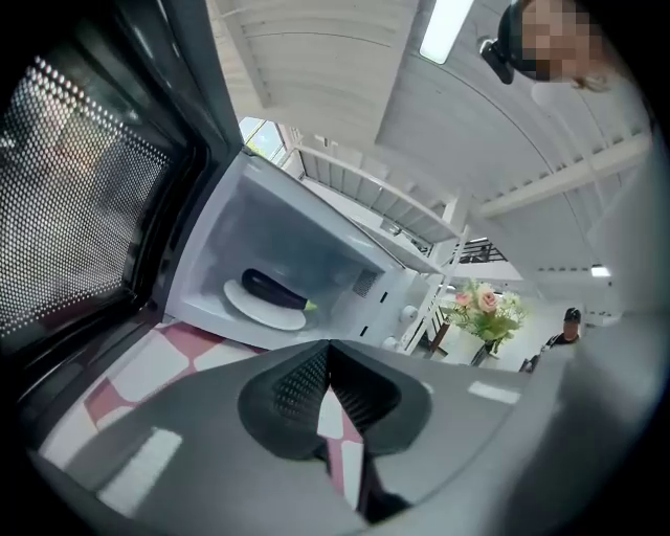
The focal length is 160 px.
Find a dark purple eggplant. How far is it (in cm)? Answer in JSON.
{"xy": [274, 289], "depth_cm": 27.8}
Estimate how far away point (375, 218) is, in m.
1.952
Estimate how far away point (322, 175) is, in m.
1.687
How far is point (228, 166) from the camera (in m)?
0.136
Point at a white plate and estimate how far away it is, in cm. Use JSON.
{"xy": [254, 310], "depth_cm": 21.2}
